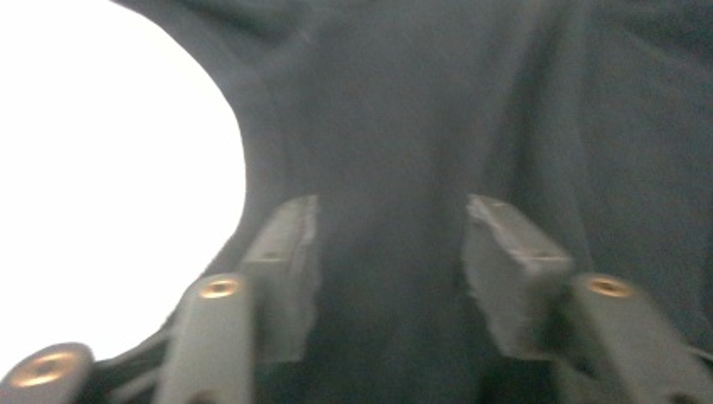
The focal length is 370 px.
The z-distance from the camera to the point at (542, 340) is 2.9 in.
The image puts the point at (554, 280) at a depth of 2.7 in.
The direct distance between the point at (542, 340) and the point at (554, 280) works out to 0.6 in.
